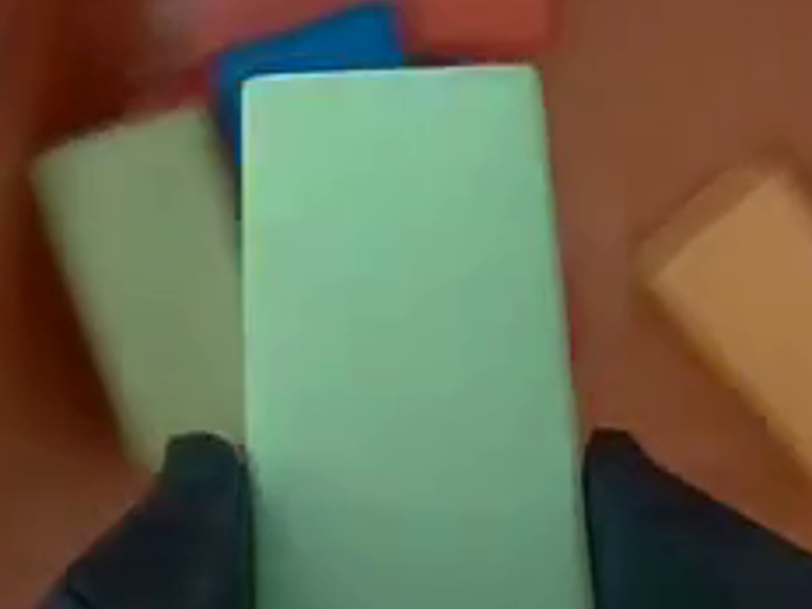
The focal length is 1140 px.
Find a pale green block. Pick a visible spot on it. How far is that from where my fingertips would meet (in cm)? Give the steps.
Where the fingertips would meet: at (405, 500), depth ≈ 11.0 cm
Pale green block: at (411, 407), depth ≈ 10.1 cm
Ahead = object depth − fingertip depth = 10.1 − 11.0 = -0.9 cm
Right of the fingertips ≈ 0.0 cm
Down from the fingertips ≈ -1.0 cm
Straight-line distance = √(ahead² + right² + down²) = √((-0.9)² + 0.0² + (-1.0)²) = 1.3 cm
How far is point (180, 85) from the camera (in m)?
0.208
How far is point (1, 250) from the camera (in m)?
0.191
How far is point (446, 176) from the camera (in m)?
0.110
